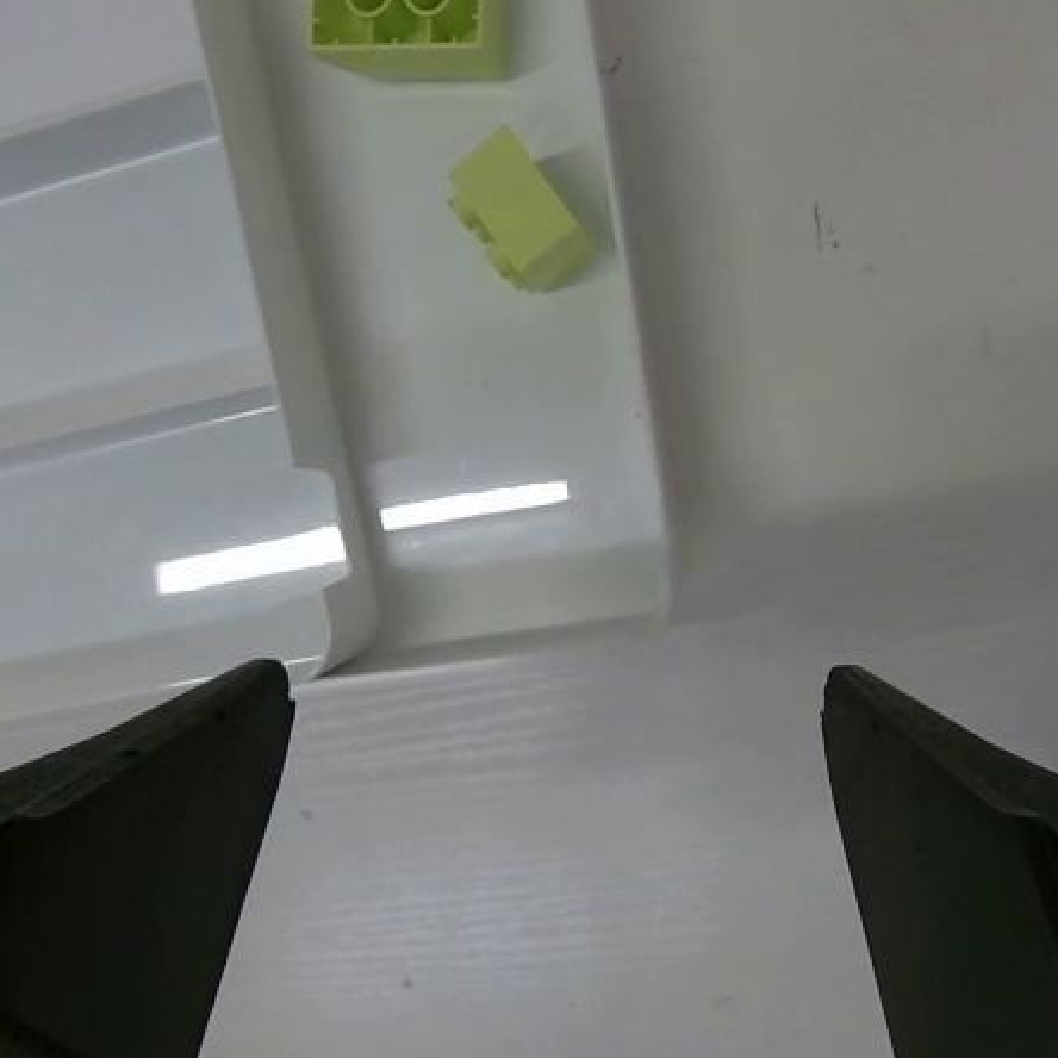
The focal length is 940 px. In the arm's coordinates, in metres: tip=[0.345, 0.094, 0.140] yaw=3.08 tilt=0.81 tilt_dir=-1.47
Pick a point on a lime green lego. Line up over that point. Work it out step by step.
Lime green lego: at (372, 36)
Going straight down, the gripper lands at: (641, 600)
Gap right in the image ≈ -0.069 m
Gap up in the image ≈ 0.152 m
Image right, in the arm's axes = (cos(yaw), sin(yaw)) = (cos(3.08), sin(3.08)) = (-0.998, 0.062)
Image up, in the arm's axes = (-sin(yaw), cos(yaw)) = (-0.062, -0.998)
Move = gap right * image right + gap up * image up = -0.069 * (-0.998, 0.062) + 0.152 * (-0.062, -0.998) = (0.059, -0.156) m
New position = tip + move = (0.345, 0.094) + (0.059, -0.156) = (0.404, -0.062) m
Length of the move = sqrt(0.059^2 + (-0.156)^2) = 0.167 m
Lined up to begin with (within 0.02 m)? 0.167 >= 0.02, so no
